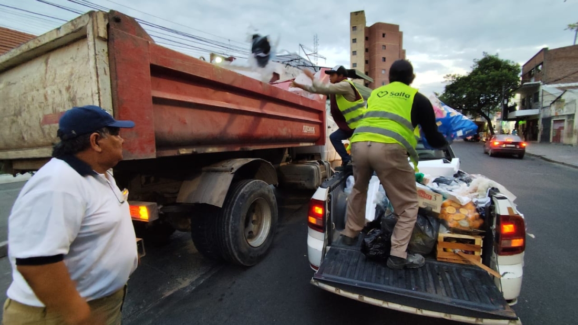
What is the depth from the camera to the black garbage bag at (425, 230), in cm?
231.8
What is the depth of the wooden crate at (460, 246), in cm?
218.6
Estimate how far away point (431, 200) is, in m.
2.336
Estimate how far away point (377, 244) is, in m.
2.324
